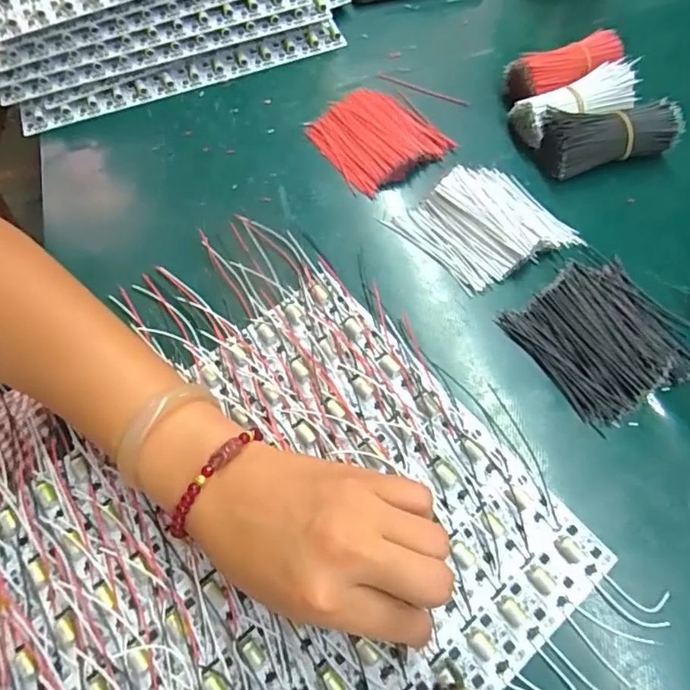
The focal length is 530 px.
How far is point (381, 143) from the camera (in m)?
0.42
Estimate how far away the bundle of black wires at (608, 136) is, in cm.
39.1
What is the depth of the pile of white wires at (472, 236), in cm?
37.4
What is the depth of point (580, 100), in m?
0.39
